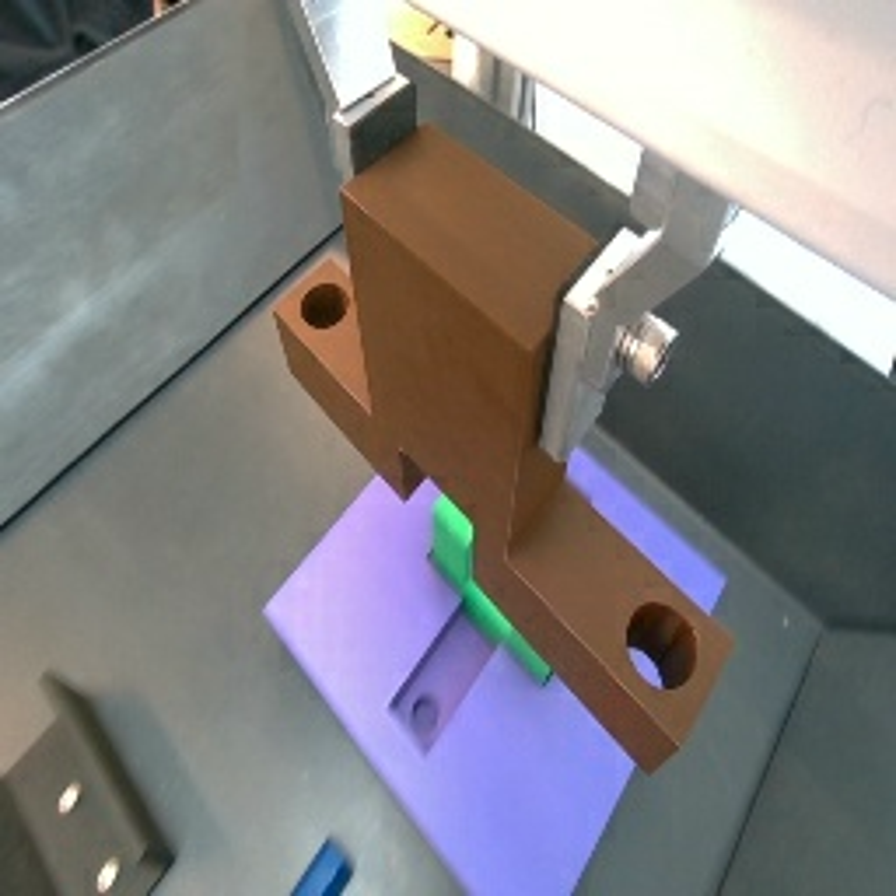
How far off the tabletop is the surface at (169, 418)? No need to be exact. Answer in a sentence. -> The surface at (169, 418) is 0 centimetres above the tabletop.
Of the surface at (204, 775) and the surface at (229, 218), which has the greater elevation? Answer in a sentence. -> The one that's higher is the surface at (229, 218).
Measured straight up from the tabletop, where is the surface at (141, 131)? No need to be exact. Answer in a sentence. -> Relative to the tabletop, the height of the surface at (141, 131) is 11 centimetres.
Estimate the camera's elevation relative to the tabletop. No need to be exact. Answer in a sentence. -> The camera is 41 centimetres above the tabletop.
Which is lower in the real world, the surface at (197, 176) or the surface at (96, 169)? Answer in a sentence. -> Of the surface at (197, 176) and the surface at (96, 169), the surface at (197, 176) is lower.
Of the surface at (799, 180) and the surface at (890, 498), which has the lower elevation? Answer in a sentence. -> The one that's lower is the surface at (890, 498).
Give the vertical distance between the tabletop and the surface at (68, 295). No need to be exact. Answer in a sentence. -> Measured up from the tabletop, the surface at (68, 295) is at 7 centimetres.
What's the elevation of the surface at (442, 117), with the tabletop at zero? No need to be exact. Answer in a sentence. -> The surface at (442, 117) is 13 centimetres above the tabletop.
